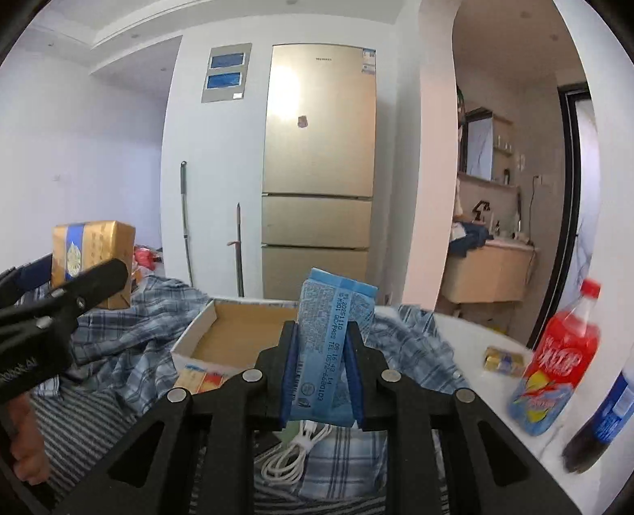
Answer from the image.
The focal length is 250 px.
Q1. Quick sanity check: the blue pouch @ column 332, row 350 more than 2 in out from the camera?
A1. Yes

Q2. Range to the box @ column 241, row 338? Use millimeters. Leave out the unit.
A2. 417

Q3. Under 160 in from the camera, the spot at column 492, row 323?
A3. Yes

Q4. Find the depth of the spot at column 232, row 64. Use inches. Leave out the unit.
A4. 53.0

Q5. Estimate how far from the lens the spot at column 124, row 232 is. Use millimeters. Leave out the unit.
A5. 111

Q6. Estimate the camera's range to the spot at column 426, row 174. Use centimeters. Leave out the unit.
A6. 118.1

